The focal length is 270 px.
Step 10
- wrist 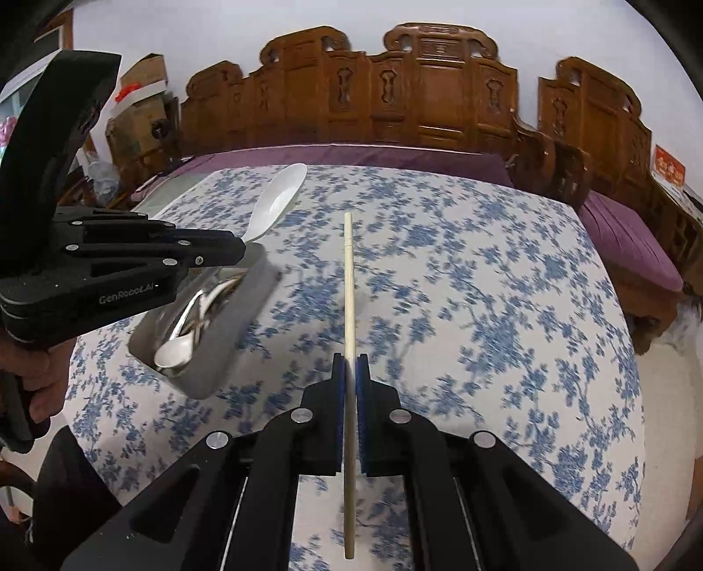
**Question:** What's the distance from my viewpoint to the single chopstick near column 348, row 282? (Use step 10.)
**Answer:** Its depth is about 14.6 cm.

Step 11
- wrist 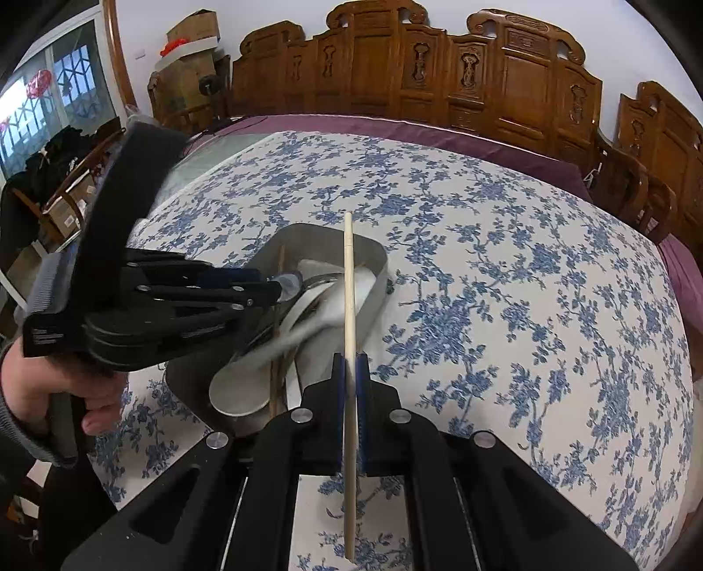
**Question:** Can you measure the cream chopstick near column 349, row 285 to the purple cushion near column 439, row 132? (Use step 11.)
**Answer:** Roughly 105.0 cm in a straight line.

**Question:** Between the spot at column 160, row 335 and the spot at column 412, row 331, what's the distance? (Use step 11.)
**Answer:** I get 20.9 cm.

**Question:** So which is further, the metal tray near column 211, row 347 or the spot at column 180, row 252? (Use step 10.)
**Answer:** It's the metal tray near column 211, row 347.

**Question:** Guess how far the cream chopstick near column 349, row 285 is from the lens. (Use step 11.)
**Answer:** 14.4 cm, roughly.

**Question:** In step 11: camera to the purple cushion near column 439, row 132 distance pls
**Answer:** Looks like 89.0 cm.

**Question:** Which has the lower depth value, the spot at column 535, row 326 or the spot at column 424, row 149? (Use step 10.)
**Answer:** The spot at column 535, row 326, it seems.

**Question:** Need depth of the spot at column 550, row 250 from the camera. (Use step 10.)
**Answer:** About 37.1 cm.

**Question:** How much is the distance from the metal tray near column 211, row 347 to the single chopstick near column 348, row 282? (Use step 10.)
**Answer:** Close to 18.9 cm.

